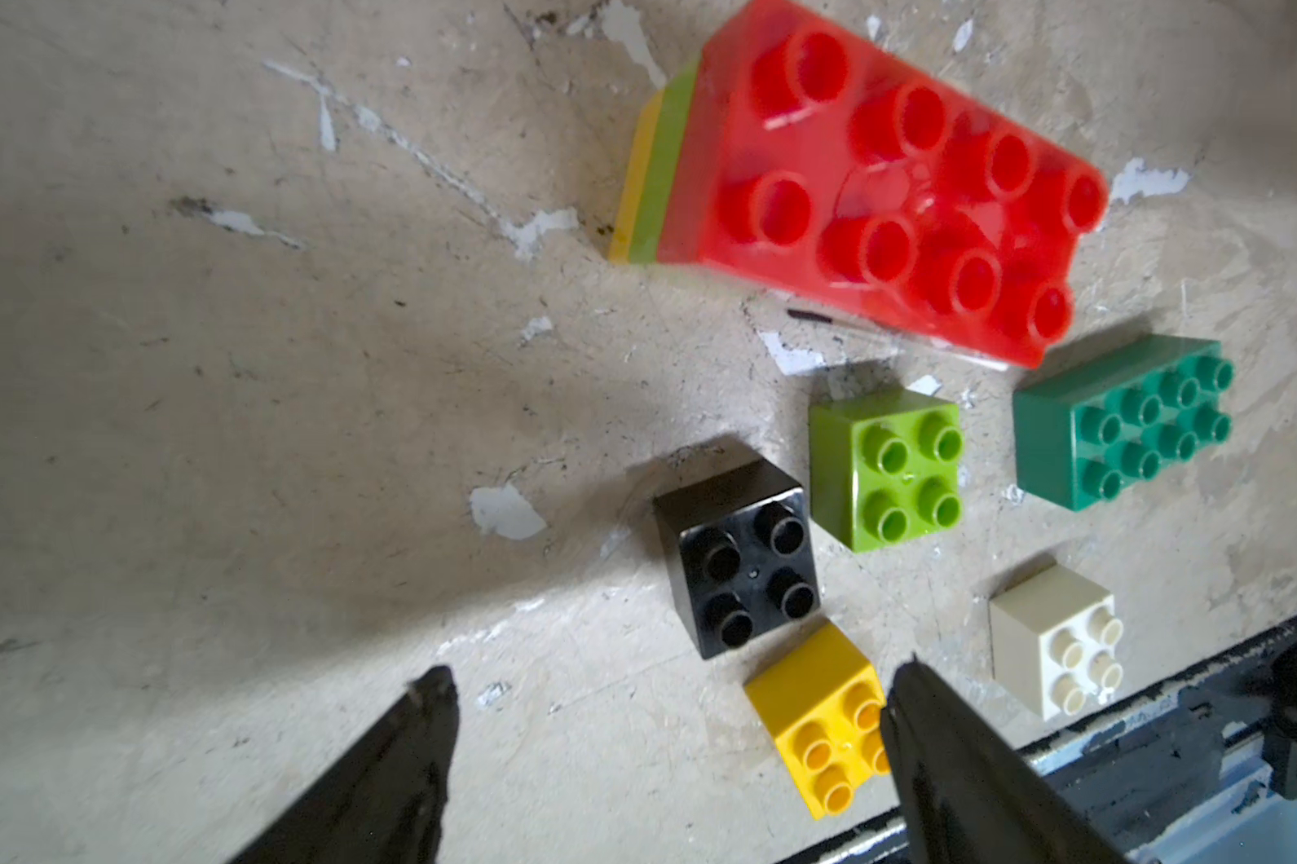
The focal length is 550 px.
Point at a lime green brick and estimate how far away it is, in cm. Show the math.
Position in the image: (884, 439)
Edge pixels: (811, 472), (957, 469)
Size in the image = sqrt((957 - 811)**2 + (472 - 469)**2) = 146 px
True size ~ 3.7 cm
Distance from the camera = focal length * true size / size in the image = 550 * 3.7 / 146 = 13.9 cm
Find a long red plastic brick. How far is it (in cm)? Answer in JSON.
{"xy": [862, 191], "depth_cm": 7.4}
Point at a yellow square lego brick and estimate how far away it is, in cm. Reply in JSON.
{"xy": [818, 700], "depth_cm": 14.2}
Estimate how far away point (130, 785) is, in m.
0.110
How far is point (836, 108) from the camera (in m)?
0.071
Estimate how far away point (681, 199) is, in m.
0.080
